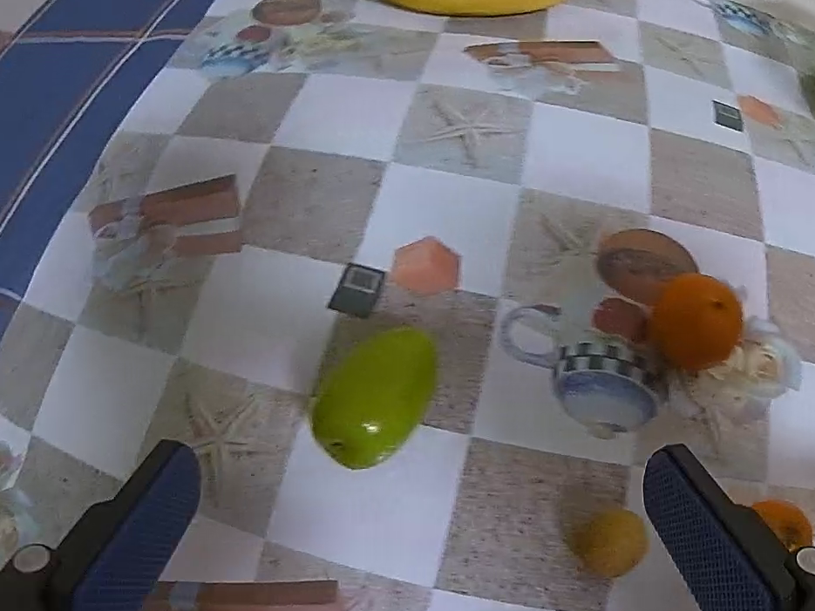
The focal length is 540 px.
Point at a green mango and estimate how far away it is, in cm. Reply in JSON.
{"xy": [376, 409], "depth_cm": 17.6}
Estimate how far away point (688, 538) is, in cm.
8.6
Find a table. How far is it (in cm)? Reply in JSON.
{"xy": [592, 145], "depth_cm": 26.4}
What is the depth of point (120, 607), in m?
0.067
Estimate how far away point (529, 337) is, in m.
0.218
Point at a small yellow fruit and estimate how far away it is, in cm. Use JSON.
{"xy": [607, 539], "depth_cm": 16.0}
